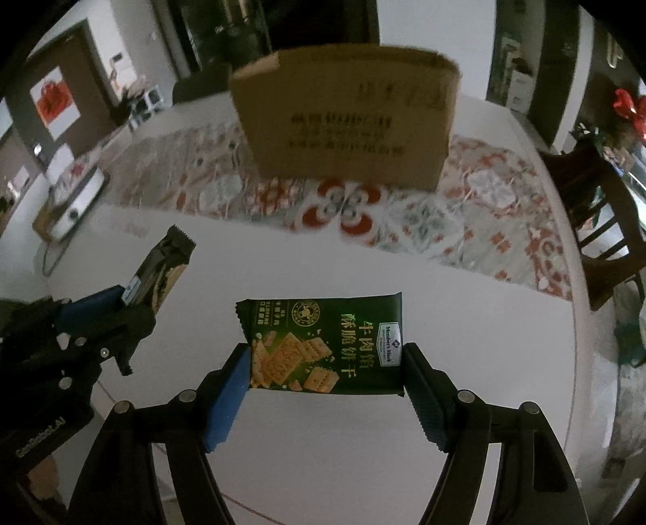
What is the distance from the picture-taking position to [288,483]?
138mm

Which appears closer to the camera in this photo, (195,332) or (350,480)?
(350,480)

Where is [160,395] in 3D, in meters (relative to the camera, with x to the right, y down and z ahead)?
(-0.159, 0.112, 0.180)

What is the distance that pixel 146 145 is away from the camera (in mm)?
522

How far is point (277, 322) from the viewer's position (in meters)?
0.113

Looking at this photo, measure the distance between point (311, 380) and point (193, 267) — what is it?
0.213m

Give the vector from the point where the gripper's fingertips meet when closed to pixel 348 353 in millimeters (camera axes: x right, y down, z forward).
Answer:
(8, -4, -26)

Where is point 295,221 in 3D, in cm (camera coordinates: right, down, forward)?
(-3.4, -6.1, 26.1)

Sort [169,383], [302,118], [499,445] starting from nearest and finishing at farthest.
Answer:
[499,445], [169,383], [302,118]

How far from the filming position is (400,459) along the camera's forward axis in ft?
0.459

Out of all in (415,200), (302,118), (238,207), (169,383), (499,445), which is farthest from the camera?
(238,207)

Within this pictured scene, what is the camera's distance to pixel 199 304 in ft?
0.736

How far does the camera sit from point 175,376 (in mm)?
189

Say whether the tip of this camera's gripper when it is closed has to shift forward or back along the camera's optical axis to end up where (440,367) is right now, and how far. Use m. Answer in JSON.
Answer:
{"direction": "forward", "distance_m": 0.041}

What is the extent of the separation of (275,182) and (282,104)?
0.372 ft

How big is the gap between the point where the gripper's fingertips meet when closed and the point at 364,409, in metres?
0.074

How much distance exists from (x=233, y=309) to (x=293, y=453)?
136 millimetres

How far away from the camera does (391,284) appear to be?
212 millimetres

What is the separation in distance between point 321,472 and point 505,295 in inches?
8.62

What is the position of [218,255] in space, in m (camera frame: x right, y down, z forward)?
(-0.118, -0.025, 0.253)

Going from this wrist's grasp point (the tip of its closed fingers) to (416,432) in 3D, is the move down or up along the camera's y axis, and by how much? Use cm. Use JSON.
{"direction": "down", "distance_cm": 7.6}

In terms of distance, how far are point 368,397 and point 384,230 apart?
0.516 feet

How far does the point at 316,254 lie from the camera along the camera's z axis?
236 mm

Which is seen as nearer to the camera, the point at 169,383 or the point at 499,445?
the point at 499,445

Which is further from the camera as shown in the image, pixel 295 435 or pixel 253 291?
pixel 253 291

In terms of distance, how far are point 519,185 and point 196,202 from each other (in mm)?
465

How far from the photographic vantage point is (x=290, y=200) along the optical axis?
0.918ft
